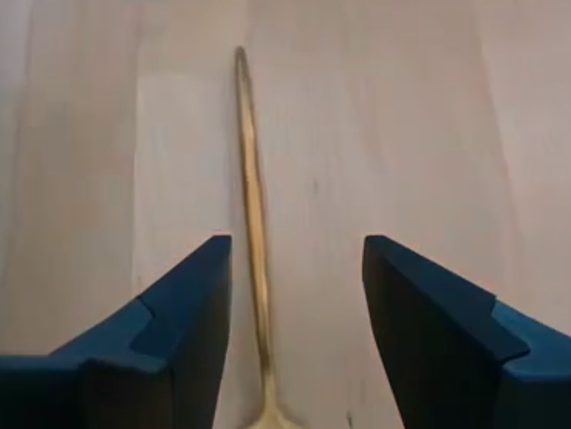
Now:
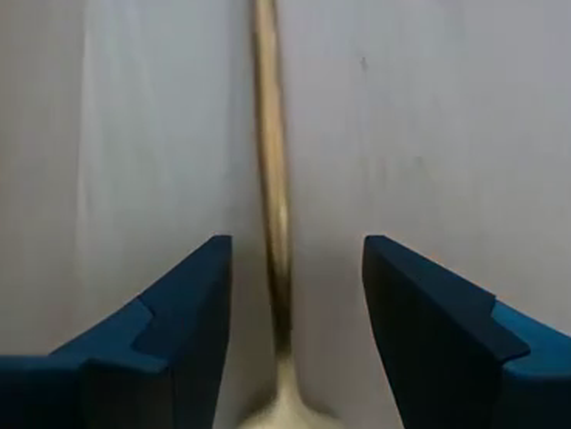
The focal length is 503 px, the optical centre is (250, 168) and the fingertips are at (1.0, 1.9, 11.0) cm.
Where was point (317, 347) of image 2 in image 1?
[294, 376]
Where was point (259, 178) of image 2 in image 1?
[248, 256]
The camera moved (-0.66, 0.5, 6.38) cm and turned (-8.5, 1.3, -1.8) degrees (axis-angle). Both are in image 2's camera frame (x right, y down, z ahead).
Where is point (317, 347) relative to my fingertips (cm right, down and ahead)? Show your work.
Match in image 1: (294, 376)
Lens distortion: small
With the camera's turn undone = (294, 376) rotated by (8.5, -1.3, 1.8) degrees = (276, 294)
Shift in y = 294 - 347 = -53 px
Pixels from centre = 294 - 168 = 126 px
Depth = (focal length * move down - pixels from centre * move ahead) / shift = (503 * 0.5 - 126 * 6.38) / (-53) = (251.5 - 803.88) / (-53) = -552.38 / (-53) = 10.4 cm
Right of the camera = (x - centre x) * depth / focal length = (317 - 250) * 10.4 / 503 = 1.4 cm
Down from the camera = (y - centre y) * depth / focal length = (347 - 168) * 10.4 / 503 = 3.7 cm
Offset = (right, down, depth) - fingertips = (1.4, 3.7, 10.4) - (1.0, 1.9, 11.0) = (0.4, 1.8, -0.6) cm
Between the fingers? maybe
